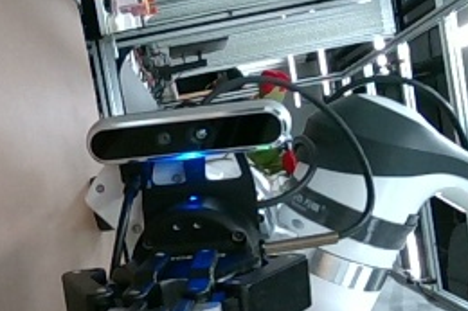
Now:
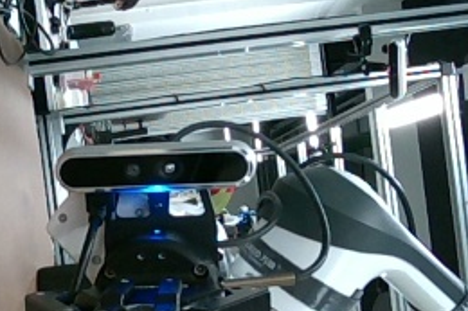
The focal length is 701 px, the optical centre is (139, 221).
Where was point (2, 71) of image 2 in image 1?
out of view
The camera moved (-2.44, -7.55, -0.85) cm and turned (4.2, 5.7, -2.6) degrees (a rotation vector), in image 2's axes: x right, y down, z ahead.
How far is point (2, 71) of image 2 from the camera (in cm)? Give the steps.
Same point in image 1: out of view, so can't triangulate
Estimated depth: about 109.5 cm
